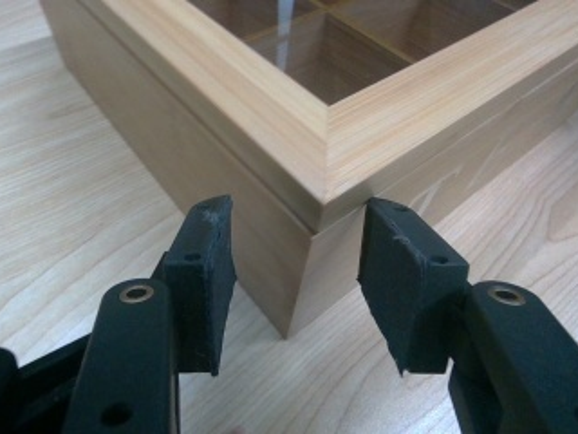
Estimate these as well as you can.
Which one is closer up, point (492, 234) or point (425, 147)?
Point (425, 147)
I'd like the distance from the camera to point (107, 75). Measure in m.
About 0.18 metres
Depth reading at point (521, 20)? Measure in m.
About 0.14 metres
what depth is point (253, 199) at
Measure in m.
About 0.10 metres
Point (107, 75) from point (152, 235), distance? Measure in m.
About 0.08 metres
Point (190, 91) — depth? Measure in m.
About 0.10 metres
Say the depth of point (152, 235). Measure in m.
About 0.18 metres
